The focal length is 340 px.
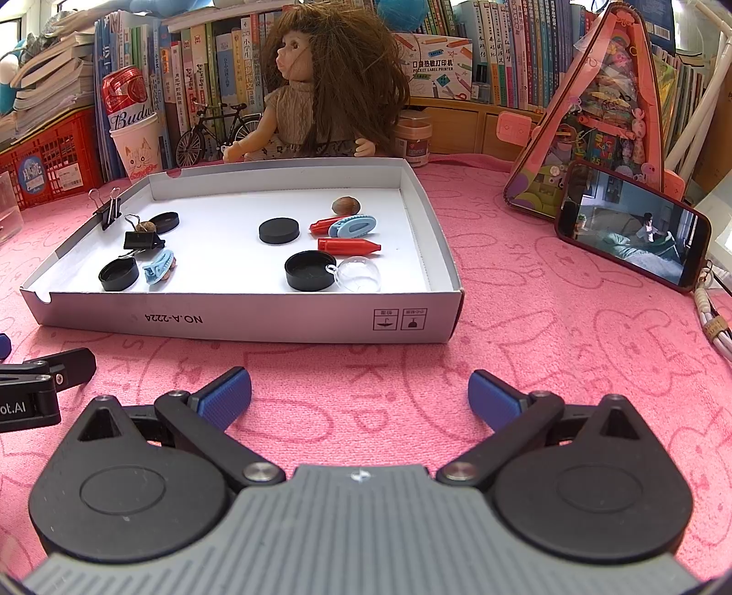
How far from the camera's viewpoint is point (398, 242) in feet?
0.865

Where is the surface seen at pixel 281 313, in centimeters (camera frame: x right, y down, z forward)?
(-4.0, 1.1, 16.5)

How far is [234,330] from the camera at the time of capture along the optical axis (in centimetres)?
17.1

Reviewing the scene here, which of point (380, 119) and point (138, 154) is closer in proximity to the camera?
point (380, 119)

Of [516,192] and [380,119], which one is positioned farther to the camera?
[380,119]

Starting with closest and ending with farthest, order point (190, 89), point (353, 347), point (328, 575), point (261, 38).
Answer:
1. point (328, 575)
2. point (353, 347)
3. point (261, 38)
4. point (190, 89)

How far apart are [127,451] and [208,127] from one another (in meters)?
0.525

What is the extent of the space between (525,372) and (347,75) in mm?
325

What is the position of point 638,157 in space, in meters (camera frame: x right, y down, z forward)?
(0.277, -0.134, 0.237)

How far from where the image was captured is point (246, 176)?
0.344m

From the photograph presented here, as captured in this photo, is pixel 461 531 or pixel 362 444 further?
pixel 362 444

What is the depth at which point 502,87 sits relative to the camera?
1.362 ft

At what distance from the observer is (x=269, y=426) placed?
14.1 cm

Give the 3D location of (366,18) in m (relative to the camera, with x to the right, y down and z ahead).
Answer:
(0.005, -0.301, 0.289)

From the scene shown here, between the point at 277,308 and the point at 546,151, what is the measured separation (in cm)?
29.2

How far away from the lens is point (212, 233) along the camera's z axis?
0.903 feet

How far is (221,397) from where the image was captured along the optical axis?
10.3 cm

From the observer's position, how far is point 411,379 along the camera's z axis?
164 mm

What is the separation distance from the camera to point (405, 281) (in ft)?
0.740

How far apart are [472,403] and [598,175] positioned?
0.258 meters

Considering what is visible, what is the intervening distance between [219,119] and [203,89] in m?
0.061

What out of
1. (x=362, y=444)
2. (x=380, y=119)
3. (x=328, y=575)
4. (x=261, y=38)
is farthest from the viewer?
(x=261, y=38)

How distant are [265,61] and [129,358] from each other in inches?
15.67
